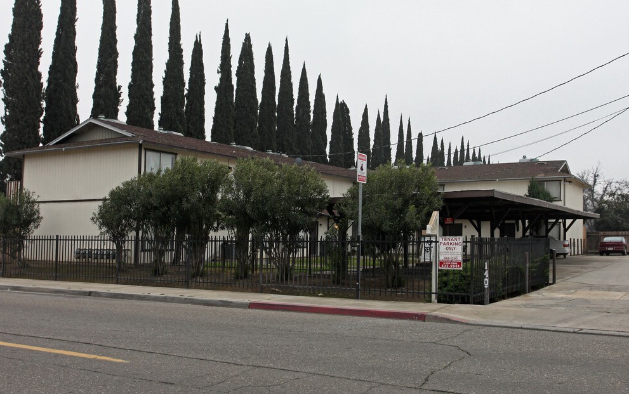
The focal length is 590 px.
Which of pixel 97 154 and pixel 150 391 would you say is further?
pixel 97 154

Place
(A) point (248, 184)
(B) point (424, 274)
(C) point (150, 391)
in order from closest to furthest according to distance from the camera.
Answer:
(C) point (150, 391) → (B) point (424, 274) → (A) point (248, 184)

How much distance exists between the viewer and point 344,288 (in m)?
15.7

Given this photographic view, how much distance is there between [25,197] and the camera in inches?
1017

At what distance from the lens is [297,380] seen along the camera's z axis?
6592 mm

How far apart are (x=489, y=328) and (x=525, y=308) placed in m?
2.83

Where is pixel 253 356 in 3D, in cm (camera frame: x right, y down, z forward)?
(-82, 214, 794)

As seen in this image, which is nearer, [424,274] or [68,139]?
[424,274]

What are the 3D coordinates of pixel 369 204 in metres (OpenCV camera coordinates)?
(1.54, 0.21, 16.40)

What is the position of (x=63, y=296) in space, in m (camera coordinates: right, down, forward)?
(-7.09, 2.82, 16.76)

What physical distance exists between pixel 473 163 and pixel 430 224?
4639cm

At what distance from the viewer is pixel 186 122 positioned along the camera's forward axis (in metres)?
49.1

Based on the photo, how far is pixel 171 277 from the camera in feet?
62.2

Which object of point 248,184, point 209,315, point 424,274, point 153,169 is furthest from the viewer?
point 153,169

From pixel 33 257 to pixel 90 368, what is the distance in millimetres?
17824

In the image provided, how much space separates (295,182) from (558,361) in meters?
11.5

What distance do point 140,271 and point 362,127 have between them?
60.0 m

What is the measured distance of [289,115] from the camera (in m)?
58.9

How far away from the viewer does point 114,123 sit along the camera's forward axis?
31.1m

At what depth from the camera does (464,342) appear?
366 inches

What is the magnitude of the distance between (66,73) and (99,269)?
23.6 m

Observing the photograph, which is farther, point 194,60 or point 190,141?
point 194,60

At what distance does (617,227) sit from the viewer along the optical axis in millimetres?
57702
